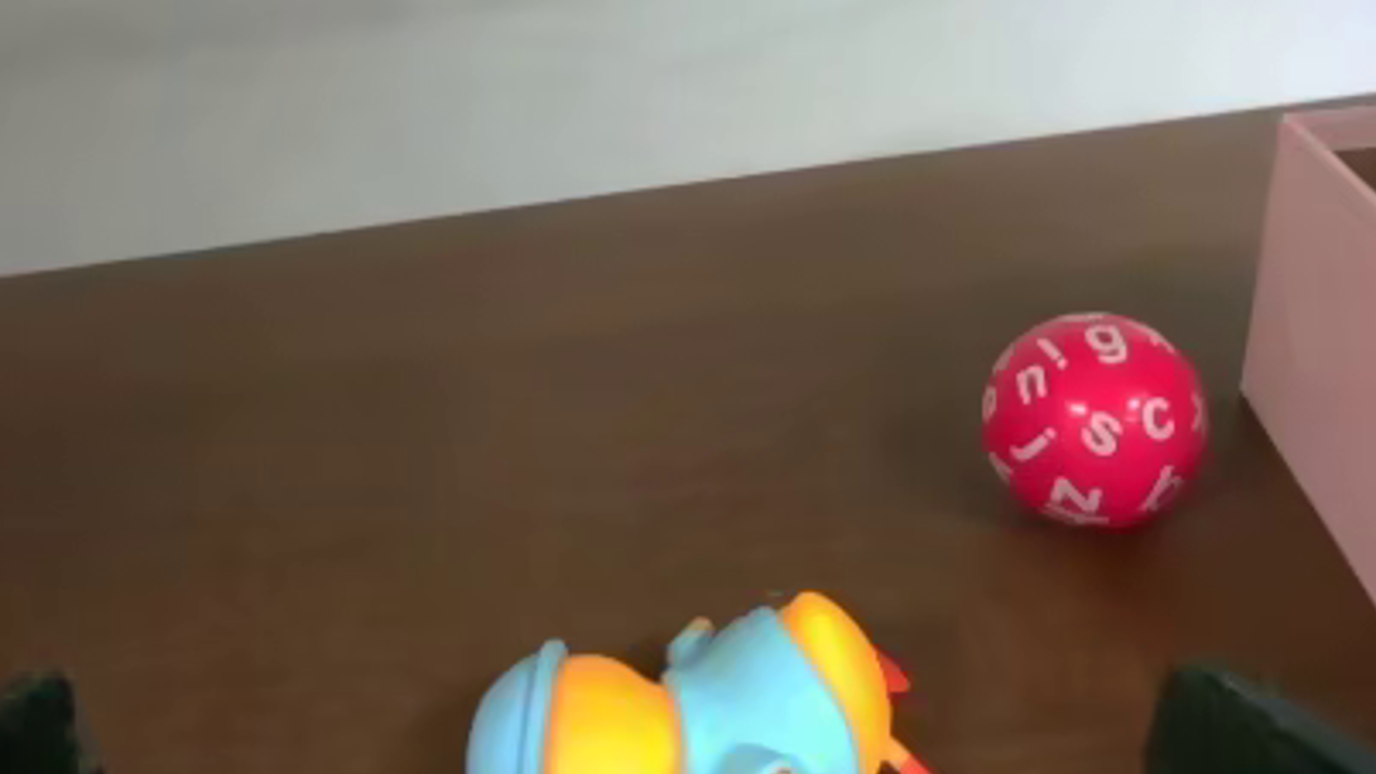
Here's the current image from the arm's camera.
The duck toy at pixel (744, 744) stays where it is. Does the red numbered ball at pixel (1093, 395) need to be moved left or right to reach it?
left
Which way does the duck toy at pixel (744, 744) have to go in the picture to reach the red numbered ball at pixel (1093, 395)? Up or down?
up
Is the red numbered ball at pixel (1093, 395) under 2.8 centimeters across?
no
